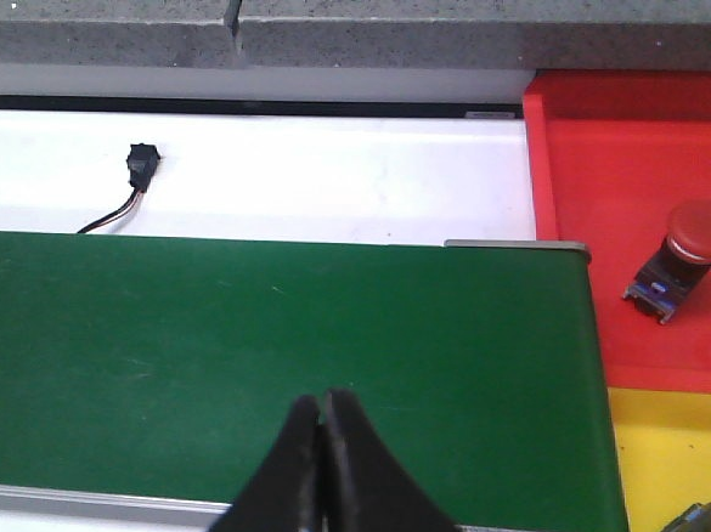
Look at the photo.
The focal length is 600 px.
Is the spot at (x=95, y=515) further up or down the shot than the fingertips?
down
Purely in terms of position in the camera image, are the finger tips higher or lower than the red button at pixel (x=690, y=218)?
lower
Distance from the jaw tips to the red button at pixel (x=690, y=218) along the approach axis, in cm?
22.0
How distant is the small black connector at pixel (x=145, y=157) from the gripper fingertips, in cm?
39.9
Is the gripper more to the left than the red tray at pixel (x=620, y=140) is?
yes
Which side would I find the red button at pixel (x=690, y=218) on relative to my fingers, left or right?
right
